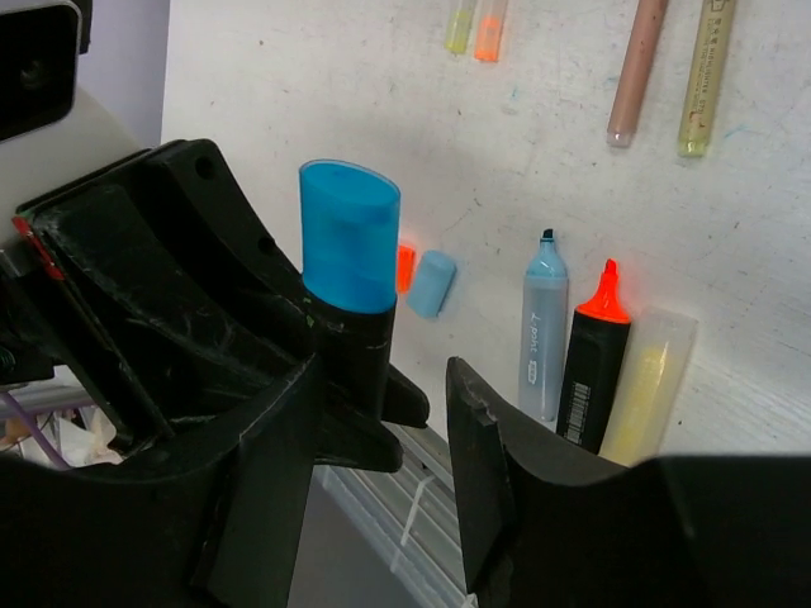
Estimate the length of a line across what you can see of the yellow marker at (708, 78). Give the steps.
Physical span ~ 1.2 cm
Endpoints: (690, 75), (720, 80)
Span in pixels = sqrt((720 - 690)**2 + (80 - 75)**2) = 30 px
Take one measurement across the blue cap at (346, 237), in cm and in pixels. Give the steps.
Physical span ~ 2.3 cm
Endpoints: (303, 237), (397, 237)
Span in pixels = 397 - 303 = 94 px
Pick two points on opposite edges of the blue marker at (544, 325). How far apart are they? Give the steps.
Physical span ~ 2.2 cm
Endpoints: (522, 324), (565, 326)
Span in pixels = sqrt((565 - 522)**2 + (326 - 324)**2) = 43 px
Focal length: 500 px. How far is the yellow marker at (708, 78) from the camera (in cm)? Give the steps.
Depth = focal length * physical span / span in pixels = 500 * 1.2 / 30 = 20.0 cm
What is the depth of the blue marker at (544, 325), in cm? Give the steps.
Depth = focal length * physical span / span in pixels = 500 * 2.2 / 43 = 25.6 cm
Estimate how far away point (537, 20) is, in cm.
26.0
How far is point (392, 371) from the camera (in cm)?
16.6
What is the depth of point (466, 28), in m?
0.292
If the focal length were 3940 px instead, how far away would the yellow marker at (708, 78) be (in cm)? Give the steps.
Depth = focal length * physical span / span in pixels = 3940 * 1.2 / 30 = 157.6 cm
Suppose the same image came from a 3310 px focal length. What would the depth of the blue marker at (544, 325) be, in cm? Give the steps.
Depth = focal length * physical span / span in pixels = 3310 * 2.2 / 43 = 169.3 cm
